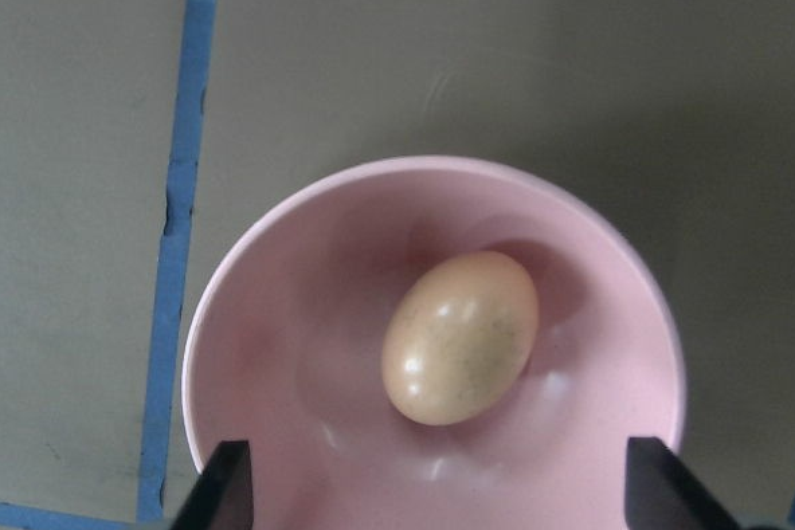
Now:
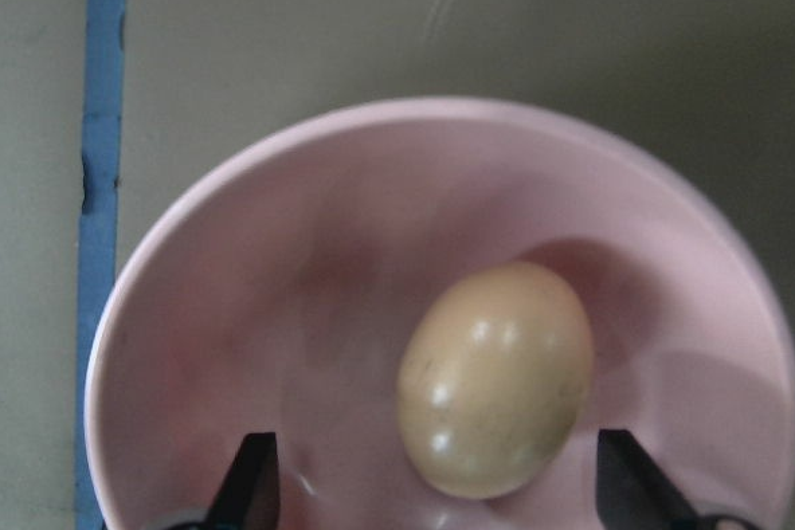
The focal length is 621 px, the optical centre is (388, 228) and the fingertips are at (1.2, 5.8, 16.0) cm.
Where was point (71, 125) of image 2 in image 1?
[160, 168]
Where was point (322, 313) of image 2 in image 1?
[339, 305]
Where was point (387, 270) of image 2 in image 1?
[384, 268]
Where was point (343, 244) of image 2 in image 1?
[357, 255]
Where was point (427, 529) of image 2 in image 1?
[406, 457]
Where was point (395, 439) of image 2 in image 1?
[381, 384]
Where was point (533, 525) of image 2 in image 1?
[487, 451]
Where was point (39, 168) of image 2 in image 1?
[133, 200]
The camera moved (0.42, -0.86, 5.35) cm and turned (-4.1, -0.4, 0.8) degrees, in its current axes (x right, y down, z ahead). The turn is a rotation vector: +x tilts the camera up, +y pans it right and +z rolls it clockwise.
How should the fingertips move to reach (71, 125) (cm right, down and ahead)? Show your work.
Match in image 1: (160, 168)
Lens distortion: small
With the camera's turn undone = (160, 168) rotated by (4.1, 0.4, -0.8) degrees = (162, 126)
Disparity in x = 162 - 71 = 91 px
Pixels from centre = 162 - 388 = -226 px
Depth = (focal length × move right - pixels from centre × move ahead) / disparity = (621 × 0.42 - (-226) × 5.35) / 91 = (260.82 - (-1209.1)) / 91 = 1469.92 / 91 = 16.2 cm
Right of the camera = (x - centre x) × depth / focal length = (71 - 388) × 16.2 / 621 = -8.3 cm
Down from the camera = (y - centre y) × depth / focal length = (125 - 228) × 16.2 / 621 = -2.7 cm
Offset = (right, down, depth) - fingertips = (-8.3, -2.7, 16.2) - (1.2, 5.8, 16.0) = (-9.5, -8.5, 0.2) cm
Would closing now pinch that exact spot? no
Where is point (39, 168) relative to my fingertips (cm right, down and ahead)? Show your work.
Match in image 1: (133, 200)
Lens distortion: small
With the camera's turn undone = (133, 200) rotated by (4.1, 0.4, -0.8) degrees = (136, 159)
Disparity in x = 136 - 39 = 97 px
Pixels from centre = 136 - 388 = -252 px
Depth = (focal length × move right - pixels from centre × move ahead) / disparity = (621 × 0.42 - (-252) × 5.35) / 97 = (260.82 - (-1348.2)) / 97 = 1609.02 / 97 = 16.6 cm
Right of the camera = (x - centre x) × depth / focal length = (39 - 388) × 16.6 / 621 = -9.3 cm
Down from the camera = (y - centre y) × depth / focal length = (168 - 228) × 16.6 / 621 = -1.6 cm
Offset = (right, down, depth) - fingertips = (-9.3, -1.6, 16.6) - (1.2, 5.8, 16.0) = (-10.5, -7.4, 0.6) cm
Would closing now pinch that exact spot? no
